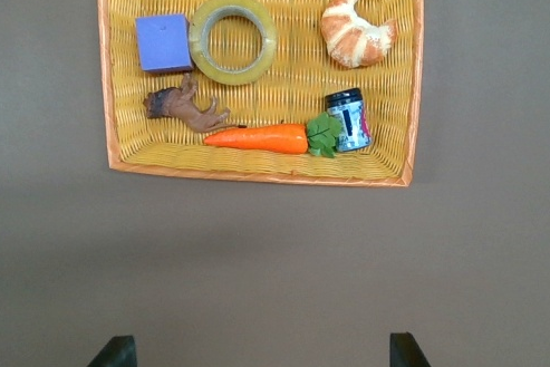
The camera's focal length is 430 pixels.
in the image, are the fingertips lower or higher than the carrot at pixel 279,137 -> Lower.
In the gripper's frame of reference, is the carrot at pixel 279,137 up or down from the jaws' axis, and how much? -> Up: 3 inches.
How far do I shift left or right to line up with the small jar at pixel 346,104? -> Right: 3 inches.
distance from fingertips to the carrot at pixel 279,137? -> Approximately 17 inches.
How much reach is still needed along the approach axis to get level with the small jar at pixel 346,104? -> Approximately 16 inches.
